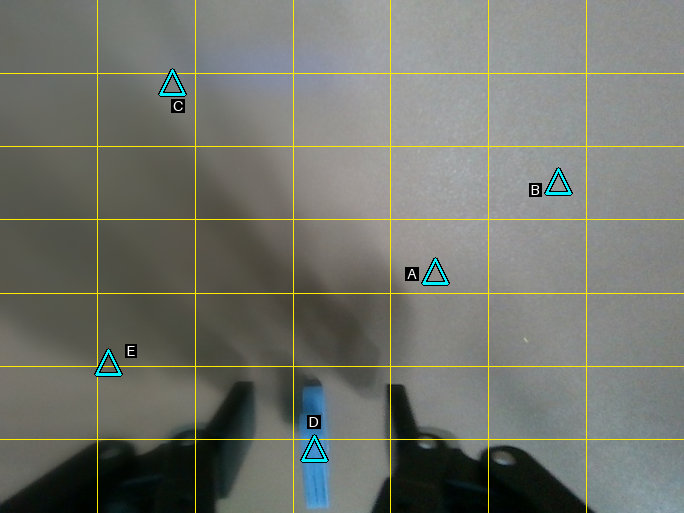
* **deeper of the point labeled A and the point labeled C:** point labeled A
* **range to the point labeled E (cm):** 16
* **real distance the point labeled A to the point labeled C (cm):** 11
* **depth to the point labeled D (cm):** 14
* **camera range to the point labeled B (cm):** 14
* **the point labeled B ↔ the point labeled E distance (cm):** 18
